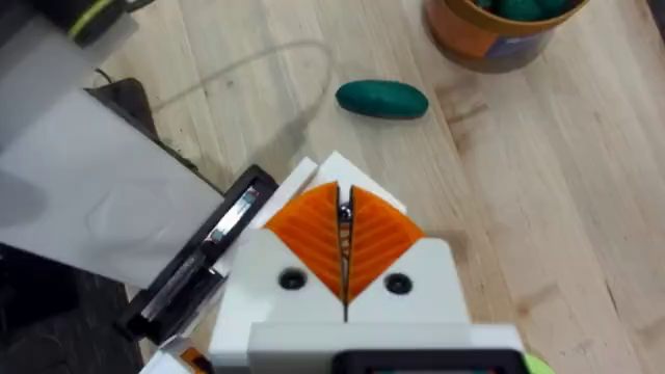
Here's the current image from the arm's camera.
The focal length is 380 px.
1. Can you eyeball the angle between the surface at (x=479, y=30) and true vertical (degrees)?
4
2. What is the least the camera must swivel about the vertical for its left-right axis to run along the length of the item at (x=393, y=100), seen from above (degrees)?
6
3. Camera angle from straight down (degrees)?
6
